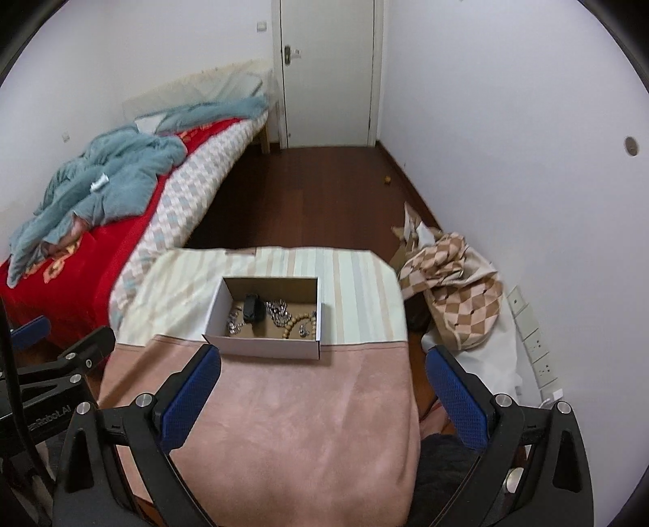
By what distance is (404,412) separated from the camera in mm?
332

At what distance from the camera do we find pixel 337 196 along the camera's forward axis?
1582 millimetres

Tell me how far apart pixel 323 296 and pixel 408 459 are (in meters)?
0.334

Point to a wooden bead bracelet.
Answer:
(298, 322)

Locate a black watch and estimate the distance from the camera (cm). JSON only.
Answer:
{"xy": [252, 308], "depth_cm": 40.0}

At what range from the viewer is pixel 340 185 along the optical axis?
5.499ft

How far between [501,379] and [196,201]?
44.47 inches

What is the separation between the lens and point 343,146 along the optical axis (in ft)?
7.280

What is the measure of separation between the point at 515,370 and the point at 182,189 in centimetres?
127.0

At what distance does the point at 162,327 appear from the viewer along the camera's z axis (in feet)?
1.375

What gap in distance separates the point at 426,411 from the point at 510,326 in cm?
40.6

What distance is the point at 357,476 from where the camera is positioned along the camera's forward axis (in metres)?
0.267

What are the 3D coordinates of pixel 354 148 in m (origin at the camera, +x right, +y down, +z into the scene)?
(0.309, -1.231, 2.201)

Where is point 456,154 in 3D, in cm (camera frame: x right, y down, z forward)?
(63.0, -57.0, 96.3)

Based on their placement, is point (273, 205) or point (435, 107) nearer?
point (435, 107)

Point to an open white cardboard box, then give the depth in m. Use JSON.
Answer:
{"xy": [263, 349], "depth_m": 0.369}

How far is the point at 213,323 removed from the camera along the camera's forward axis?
380mm

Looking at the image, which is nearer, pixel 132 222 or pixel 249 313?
pixel 249 313

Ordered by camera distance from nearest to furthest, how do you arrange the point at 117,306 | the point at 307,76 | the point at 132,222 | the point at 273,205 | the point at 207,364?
the point at 207,364 → the point at 117,306 → the point at 132,222 → the point at 273,205 → the point at 307,76

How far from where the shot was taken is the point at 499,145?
0.647 m
